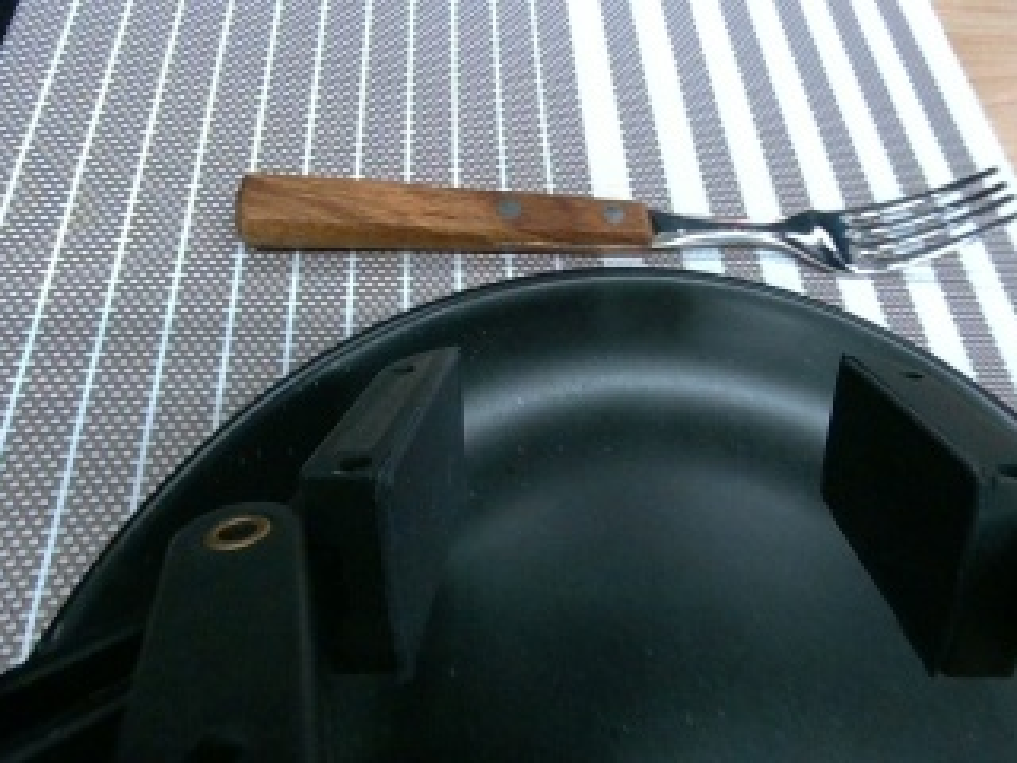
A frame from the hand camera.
Physically, the brown wooden handle is about ten centimetres in length.
